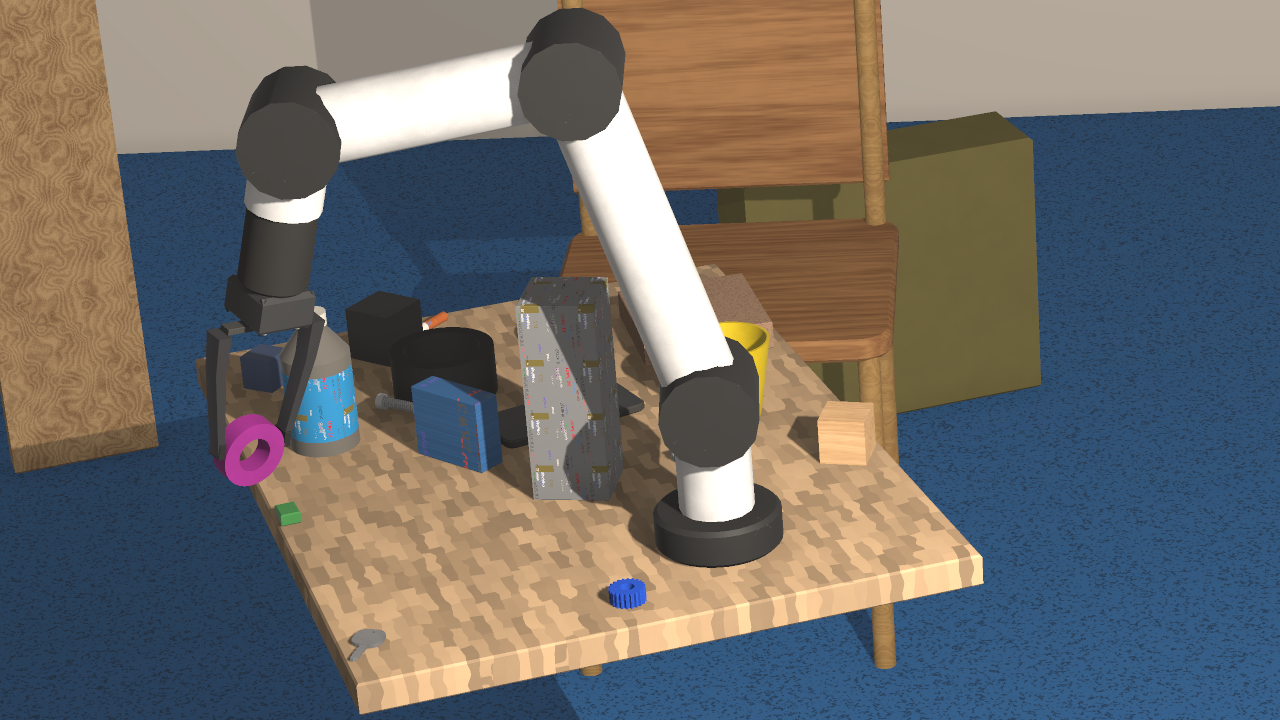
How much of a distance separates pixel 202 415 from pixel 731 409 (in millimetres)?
2505

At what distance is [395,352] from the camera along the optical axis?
3.529 meters

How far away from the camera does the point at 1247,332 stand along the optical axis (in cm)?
547.5

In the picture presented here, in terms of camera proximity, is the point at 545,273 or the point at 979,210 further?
the point at 545,273

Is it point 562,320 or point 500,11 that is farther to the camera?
point 500,11

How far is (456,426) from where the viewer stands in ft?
11.051

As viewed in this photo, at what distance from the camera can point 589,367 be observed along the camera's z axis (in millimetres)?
3241

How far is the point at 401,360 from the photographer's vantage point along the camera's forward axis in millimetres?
3509

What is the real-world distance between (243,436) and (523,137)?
3418 millimetres

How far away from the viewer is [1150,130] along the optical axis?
6.319 m

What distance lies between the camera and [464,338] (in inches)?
140.22

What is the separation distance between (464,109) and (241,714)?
1770 mm

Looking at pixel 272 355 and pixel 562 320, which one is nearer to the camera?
pixel 562 320

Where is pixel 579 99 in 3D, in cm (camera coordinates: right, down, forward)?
(-5.0, -21.7, 298.7)

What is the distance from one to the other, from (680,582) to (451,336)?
53.6cm

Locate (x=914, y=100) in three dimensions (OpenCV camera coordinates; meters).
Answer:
(0.493, -0.466, 6.439)

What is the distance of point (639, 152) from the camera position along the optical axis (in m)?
3.040
